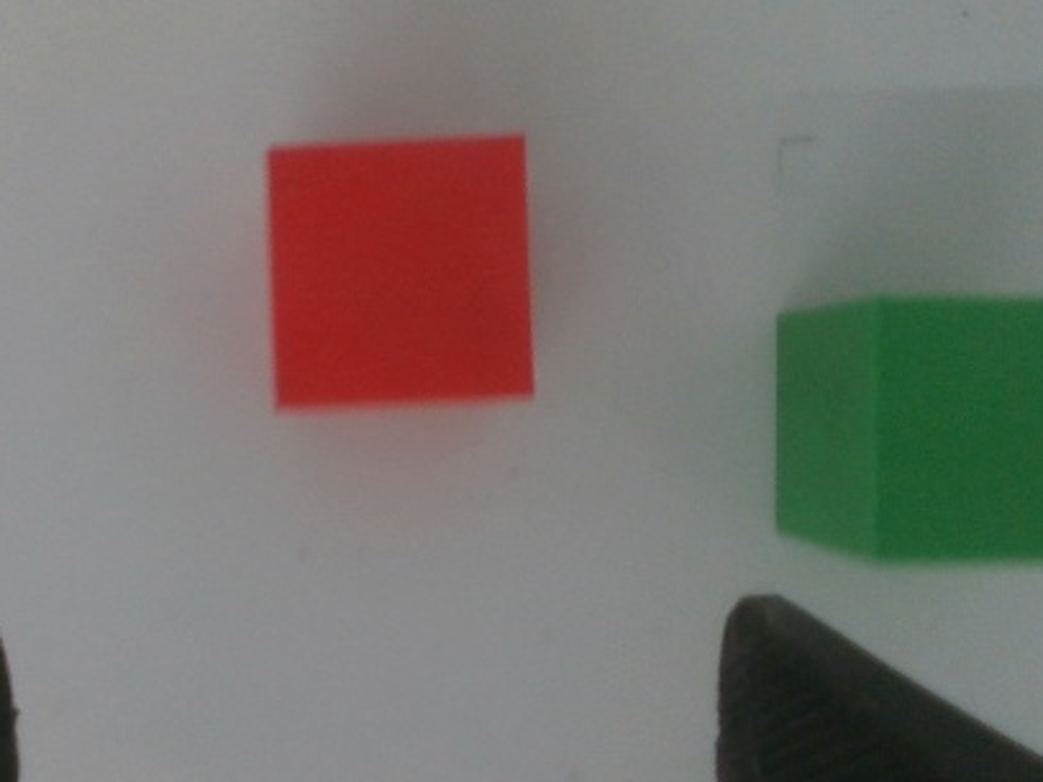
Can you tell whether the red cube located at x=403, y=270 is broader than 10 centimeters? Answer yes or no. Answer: no
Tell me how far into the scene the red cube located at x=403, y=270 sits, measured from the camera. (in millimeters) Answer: 219 millimeters
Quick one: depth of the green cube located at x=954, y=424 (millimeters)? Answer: 220 millimeters
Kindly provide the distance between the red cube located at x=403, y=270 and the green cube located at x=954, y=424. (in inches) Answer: 4.3 inches
